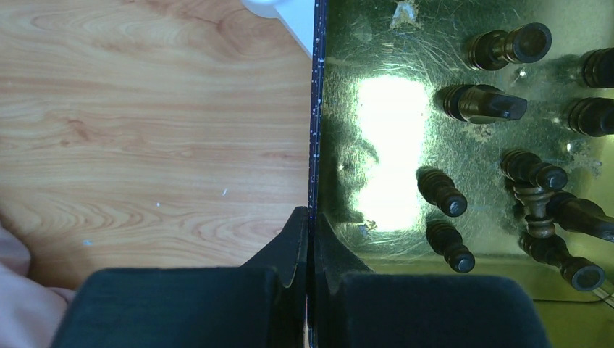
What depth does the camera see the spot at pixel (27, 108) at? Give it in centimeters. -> Approximately 28.1cm.
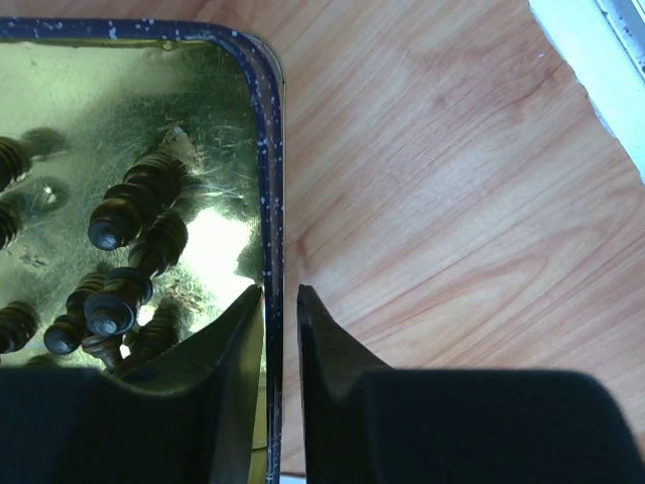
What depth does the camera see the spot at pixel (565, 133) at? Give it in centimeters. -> Approximately 14.2cm.
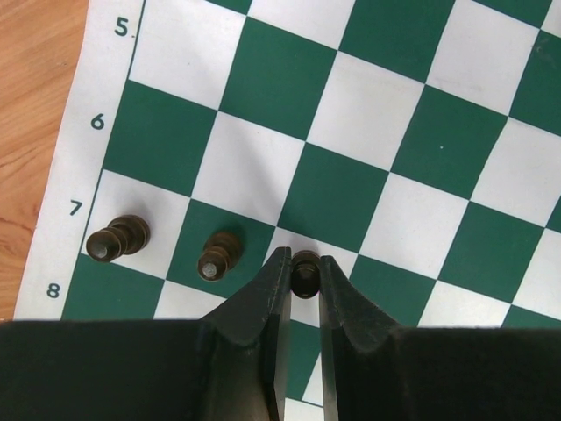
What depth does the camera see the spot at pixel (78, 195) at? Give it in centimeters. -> Approximately 16.1cm.
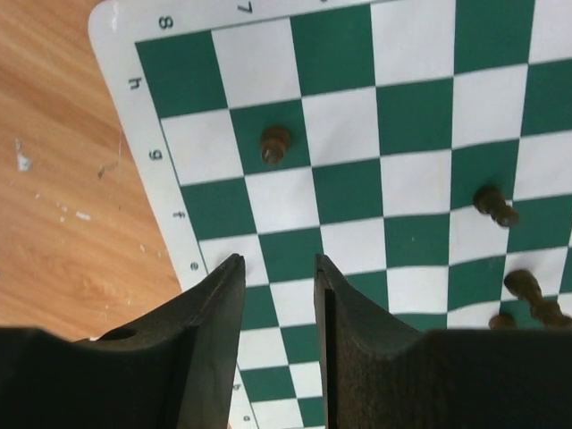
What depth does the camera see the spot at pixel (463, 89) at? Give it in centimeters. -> Approximately 18.8cm.
